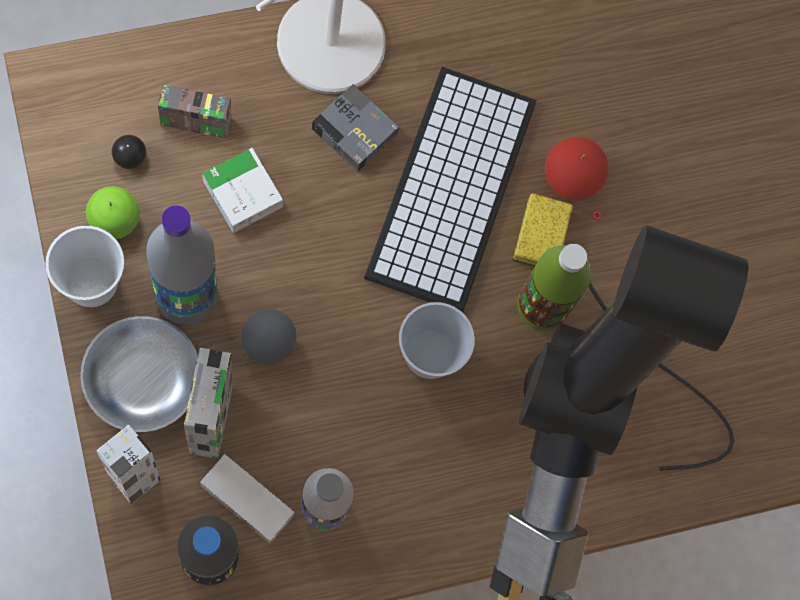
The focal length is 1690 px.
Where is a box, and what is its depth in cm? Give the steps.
Position in the image: (355, 127)
Opposite edges: (331, 104), (379, 150)
Apparent size = √((379 − 331)² + (150 − 104)²) = 66 px
Physical size ≈ 8.6 cm
Distance = focal length × physical size / apparent size = 1690 × 8.6 / 66 = 220.2 cm
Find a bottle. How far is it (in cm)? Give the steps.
Position in the image: (554, 286)
Opposite edges: (533, 271), (577, 300)
Apparent size = √((577 − 533)² + (300 − 271)²) = 53 px
Physical size ≈ 6.2 cm
Distance = focal length × physical size / apparent size = 1690 × 6.2 / 53 = 197.7 cm
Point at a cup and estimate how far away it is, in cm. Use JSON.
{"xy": [436, 340], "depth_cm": 208.3}
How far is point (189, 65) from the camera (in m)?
2.156
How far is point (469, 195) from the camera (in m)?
2.123
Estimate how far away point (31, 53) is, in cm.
214.2
